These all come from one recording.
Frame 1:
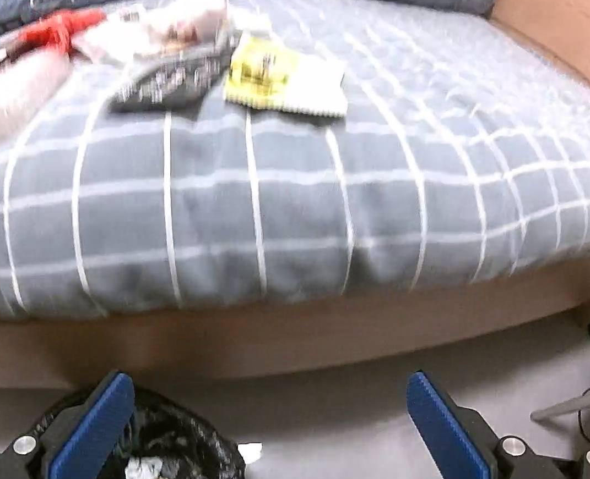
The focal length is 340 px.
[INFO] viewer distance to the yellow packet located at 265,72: 22.1 cm
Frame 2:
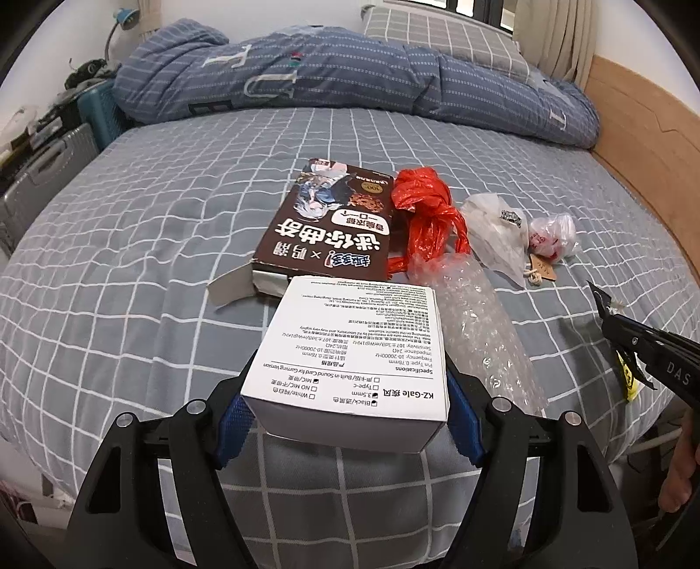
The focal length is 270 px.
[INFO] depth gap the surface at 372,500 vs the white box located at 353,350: 2.2 cm
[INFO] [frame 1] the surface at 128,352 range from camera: 25.8 cm
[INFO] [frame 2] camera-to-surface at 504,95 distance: 55.6 cm
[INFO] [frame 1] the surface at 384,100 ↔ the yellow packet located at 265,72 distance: 9.0 cm
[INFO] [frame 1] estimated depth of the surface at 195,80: 21.0 cm
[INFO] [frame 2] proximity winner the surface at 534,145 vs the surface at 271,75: the surface at 271,75
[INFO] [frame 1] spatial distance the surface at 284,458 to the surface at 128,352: 39.7 cm
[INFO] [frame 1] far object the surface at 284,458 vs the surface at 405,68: the surface at 284,458
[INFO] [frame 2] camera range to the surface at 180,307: 18.2 cm
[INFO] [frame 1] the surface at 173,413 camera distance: 30.7 cm
